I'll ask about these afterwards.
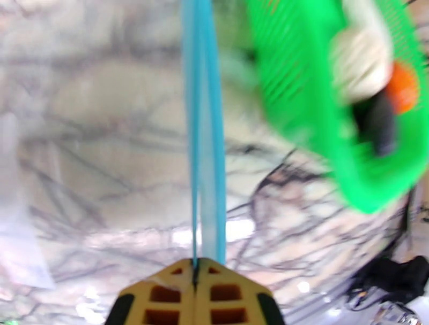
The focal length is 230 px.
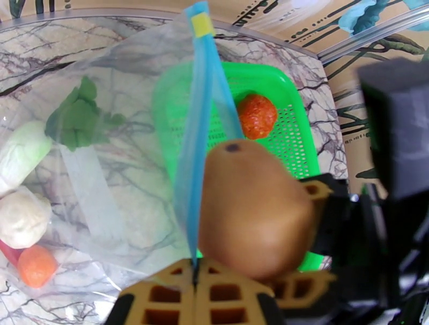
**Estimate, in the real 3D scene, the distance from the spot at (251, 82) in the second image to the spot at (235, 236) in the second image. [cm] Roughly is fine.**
29

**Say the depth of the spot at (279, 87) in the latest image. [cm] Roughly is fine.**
35

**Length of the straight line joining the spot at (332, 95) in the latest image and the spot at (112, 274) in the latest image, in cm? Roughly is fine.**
79

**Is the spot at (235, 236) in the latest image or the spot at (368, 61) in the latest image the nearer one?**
spot at (235, 236) in the latest image

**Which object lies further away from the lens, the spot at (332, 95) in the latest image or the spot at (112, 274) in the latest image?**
spot at (332, 95) in the latest image

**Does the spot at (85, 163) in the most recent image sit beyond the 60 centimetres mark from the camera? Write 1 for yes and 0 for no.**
0

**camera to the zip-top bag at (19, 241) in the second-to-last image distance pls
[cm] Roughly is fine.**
12

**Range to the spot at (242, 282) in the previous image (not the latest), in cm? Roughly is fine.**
7

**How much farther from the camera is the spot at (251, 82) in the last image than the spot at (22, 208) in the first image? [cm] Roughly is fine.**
21

